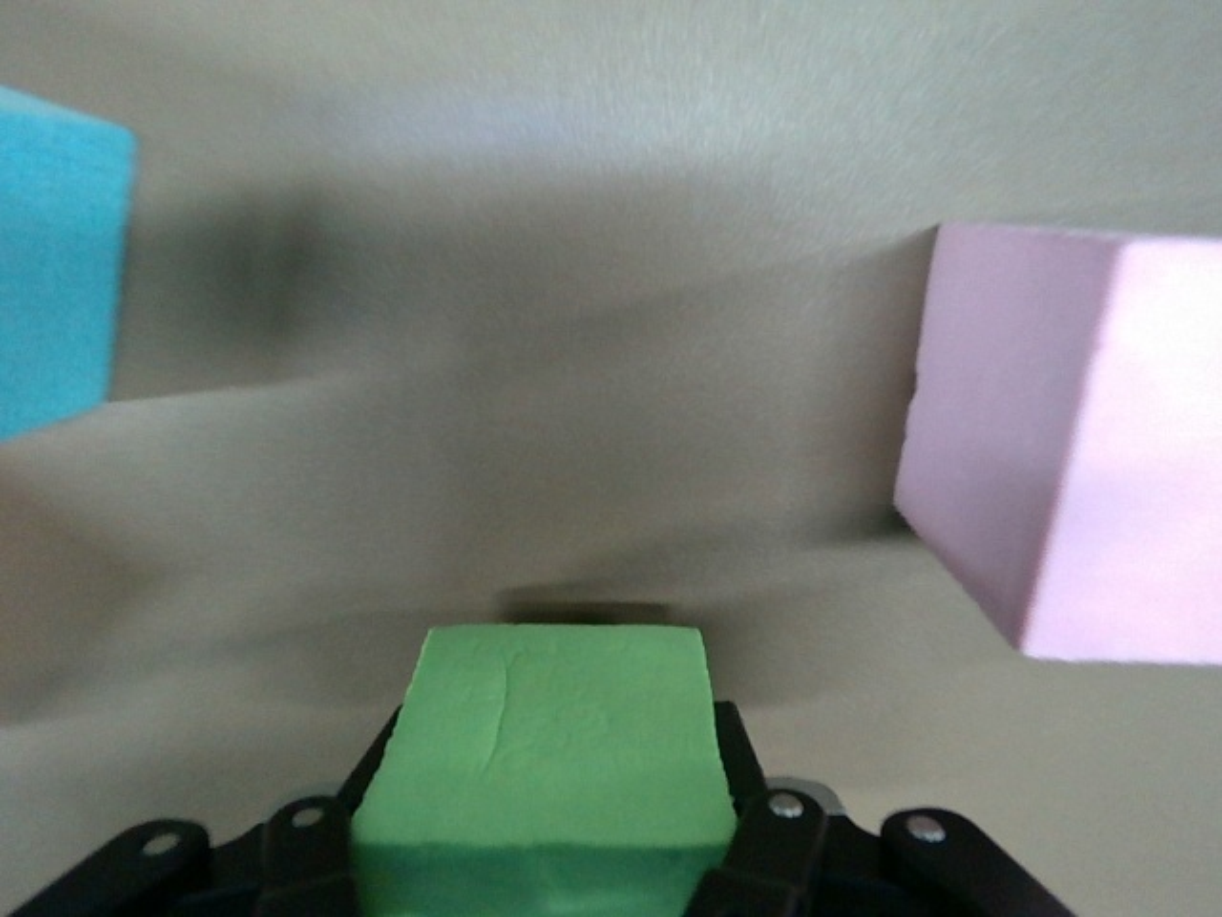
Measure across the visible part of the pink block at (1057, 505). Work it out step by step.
Actual size ~ 6.4 cm
Opposite edges: (1057, 230), (1057, 660)
Apparent size = 660 - 230 = 430 px
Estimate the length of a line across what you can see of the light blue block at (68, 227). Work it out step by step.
Actual size ~ 5.9 cm
Opposite edges: (68, 111), (68, 417)
Apparent size = 417 - 111 = 306 px
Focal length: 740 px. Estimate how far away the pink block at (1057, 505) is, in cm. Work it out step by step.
Distance = focal length * actual size / apparent size = 740 * 6.4 / 430 = 11.0 cm
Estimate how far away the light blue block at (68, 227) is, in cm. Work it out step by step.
Distance = focal length * actual size / apparent size = 740 * 5.9 / 306 = 14.3 cm
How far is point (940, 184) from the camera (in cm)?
14.5
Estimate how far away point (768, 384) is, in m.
0.158
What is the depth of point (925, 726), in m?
0.187
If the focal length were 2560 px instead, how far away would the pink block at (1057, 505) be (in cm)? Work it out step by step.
Distance = focal length * actual size / apparent size = 2560 * 6.4 / 430 = 38.1 cm
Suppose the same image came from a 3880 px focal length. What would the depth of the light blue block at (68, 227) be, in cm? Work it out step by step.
Distance = focal length * actual size / apparent size = 3880 * 5.9 / 306 = 74.8 cm
